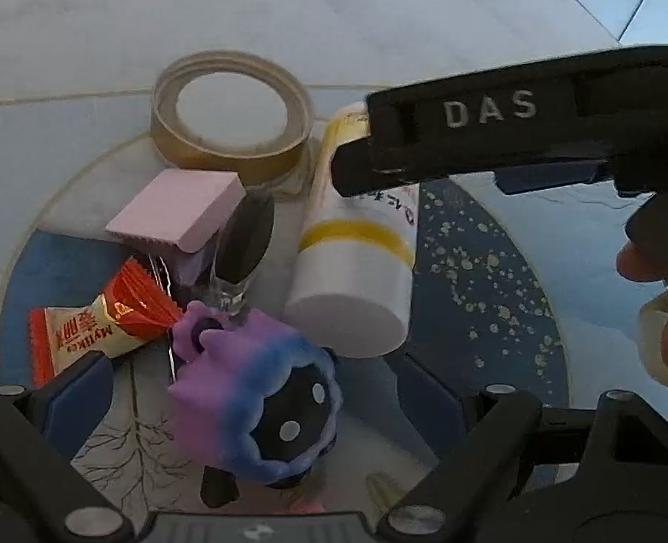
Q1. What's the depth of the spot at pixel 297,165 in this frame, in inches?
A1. 10.0

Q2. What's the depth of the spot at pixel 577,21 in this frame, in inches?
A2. 19.0

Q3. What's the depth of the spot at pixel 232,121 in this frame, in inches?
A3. 9.4

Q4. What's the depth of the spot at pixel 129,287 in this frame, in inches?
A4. 7.1

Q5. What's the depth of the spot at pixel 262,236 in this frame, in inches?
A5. 7.3

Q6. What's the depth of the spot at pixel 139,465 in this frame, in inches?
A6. 6.7

